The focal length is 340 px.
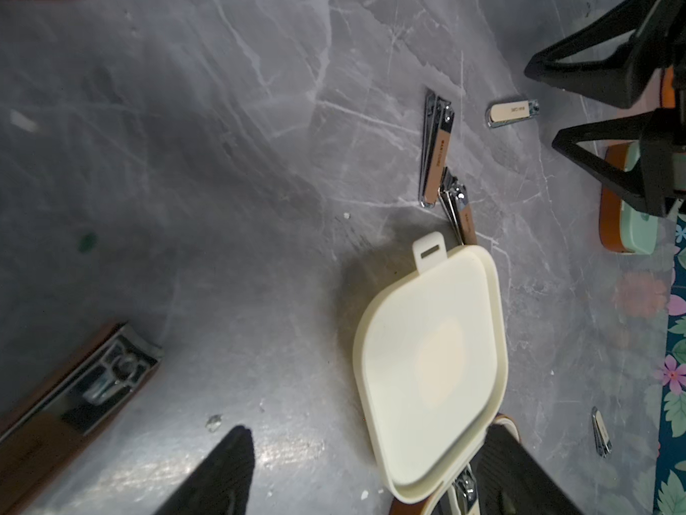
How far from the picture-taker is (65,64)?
0.10 metres

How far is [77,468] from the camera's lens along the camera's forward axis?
109 mm

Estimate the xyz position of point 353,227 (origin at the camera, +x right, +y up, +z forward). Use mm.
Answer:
(5, 13, 160)

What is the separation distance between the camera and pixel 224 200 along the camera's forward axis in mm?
128

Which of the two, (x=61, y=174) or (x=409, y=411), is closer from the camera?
(x=61, y=174)

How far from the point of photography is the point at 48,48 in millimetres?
101

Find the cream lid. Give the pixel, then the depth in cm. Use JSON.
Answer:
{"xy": [431, 359], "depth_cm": 18.7}

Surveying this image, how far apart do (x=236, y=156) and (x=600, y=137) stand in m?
0.23

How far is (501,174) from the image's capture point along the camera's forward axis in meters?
0.23

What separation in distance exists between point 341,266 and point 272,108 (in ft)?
0.23

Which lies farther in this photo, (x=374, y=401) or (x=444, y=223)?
(x=444, y=223)

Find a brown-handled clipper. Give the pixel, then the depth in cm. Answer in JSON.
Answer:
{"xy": [38, 417], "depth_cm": 9.4}

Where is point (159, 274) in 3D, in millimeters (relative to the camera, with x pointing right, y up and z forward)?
(-60, -5, 118)

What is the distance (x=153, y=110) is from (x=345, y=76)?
81mm

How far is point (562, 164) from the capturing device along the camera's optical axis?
0.28 meters

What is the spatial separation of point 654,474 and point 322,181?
82.8 centimetres

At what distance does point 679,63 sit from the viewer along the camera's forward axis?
0.13 meters

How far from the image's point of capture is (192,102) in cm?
12.1

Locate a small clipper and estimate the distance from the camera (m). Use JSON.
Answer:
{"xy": [602, 432], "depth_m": 0.354}

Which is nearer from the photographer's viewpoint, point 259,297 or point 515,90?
point 259,297
